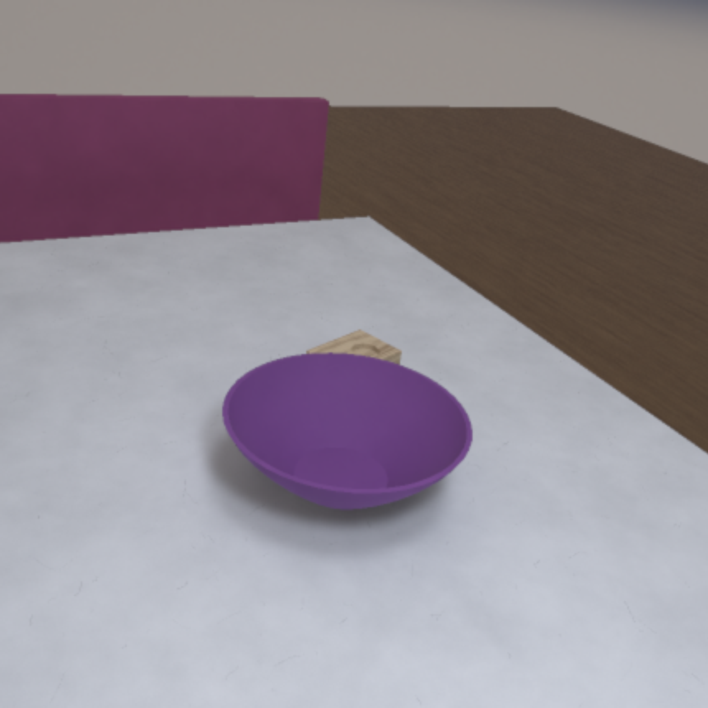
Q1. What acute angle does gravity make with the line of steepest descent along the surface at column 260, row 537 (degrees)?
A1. approx. 90°

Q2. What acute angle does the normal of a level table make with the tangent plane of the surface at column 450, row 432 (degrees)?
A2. approx. 37°

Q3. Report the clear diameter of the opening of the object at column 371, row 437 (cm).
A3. approx. 15.4cm

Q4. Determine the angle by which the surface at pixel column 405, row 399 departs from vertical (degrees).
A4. approx. 40°

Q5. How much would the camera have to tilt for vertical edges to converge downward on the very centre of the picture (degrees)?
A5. approx. 62°

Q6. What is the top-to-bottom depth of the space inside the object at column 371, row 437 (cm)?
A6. approx. 5.0cm

